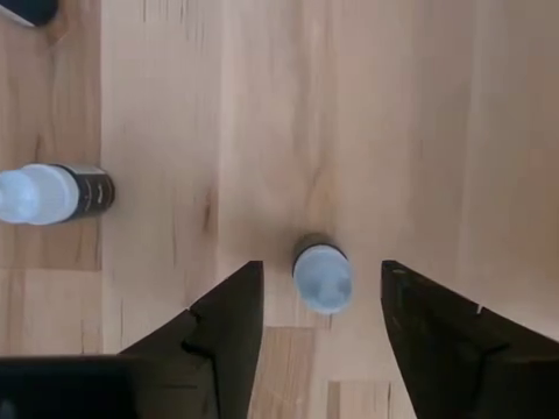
Q: Fingertips: closer than 2 inches to the small white-capped bottle located at (42, 193)?
A: No
